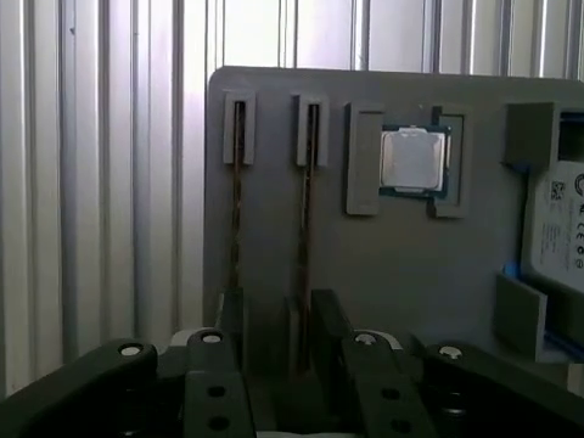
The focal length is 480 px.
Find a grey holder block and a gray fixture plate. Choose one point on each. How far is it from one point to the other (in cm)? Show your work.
Grey holder block: at (366, 116), depth ≈ 24.6 cm
Gray fixture plate: at (409, 271), depth ≈ 26.0 cm
Difference in the image plane ≈ 8.8 cm
Depth difference = 26.0 - 24.6 = 1.4 cm
Distance = √(difference in the image plane² + depth difference²) = √(8.8² + 1.4²) = 8.9 cm
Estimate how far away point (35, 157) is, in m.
0.26
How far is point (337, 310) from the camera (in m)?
0.14
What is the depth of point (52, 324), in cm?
26.3
